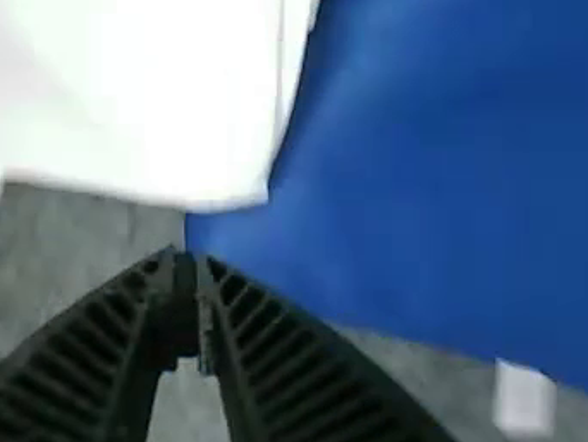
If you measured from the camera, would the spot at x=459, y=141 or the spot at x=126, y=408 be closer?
spot at x=126, y=408
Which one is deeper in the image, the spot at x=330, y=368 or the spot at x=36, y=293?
spot at x=36, y=293
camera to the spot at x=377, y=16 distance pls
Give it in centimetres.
16.5
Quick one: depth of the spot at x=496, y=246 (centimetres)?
19.1
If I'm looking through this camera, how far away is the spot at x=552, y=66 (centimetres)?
17.3
